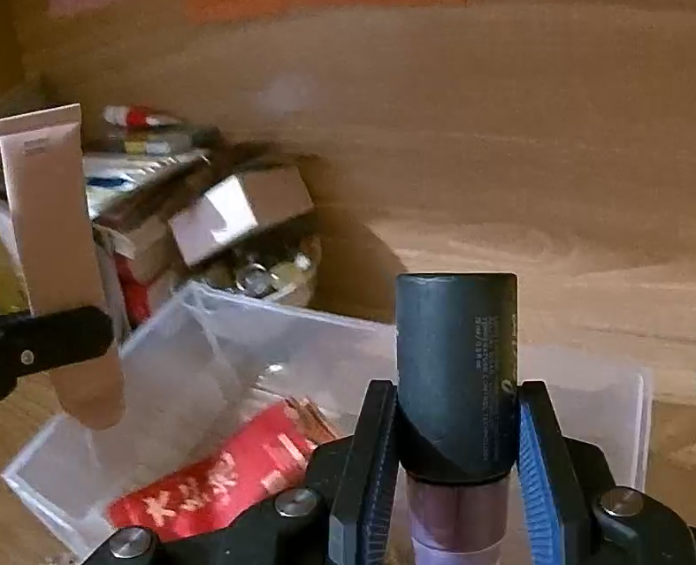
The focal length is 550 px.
1. distance camera pixel (141, 437)
In metres, please. Round it.
about 0.29 metres
2. distance camera pixel (401, 194)
In metres, please. Round it.
about 0.36 metres
3. distance camera pixel (256, 283)
In metres, please. Round it.
about 0.35 metres
4. distance camera pixel (114, 210)
In metres, please. Round it.
about 0.33 metres
